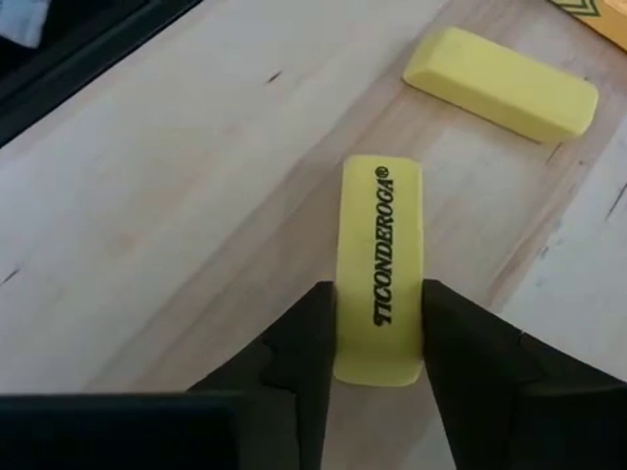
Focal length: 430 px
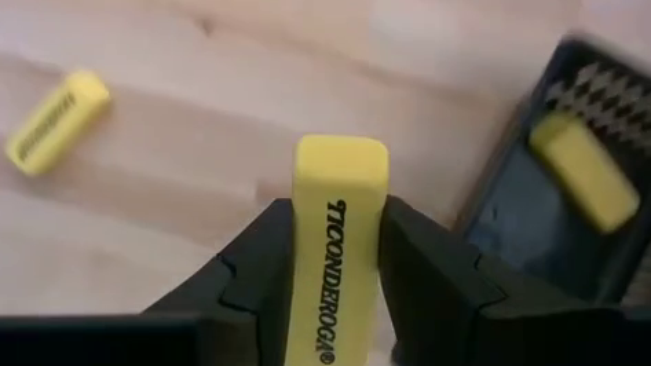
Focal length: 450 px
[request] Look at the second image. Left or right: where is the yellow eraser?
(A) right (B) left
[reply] (B)
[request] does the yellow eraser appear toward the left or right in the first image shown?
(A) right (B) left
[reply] (A)
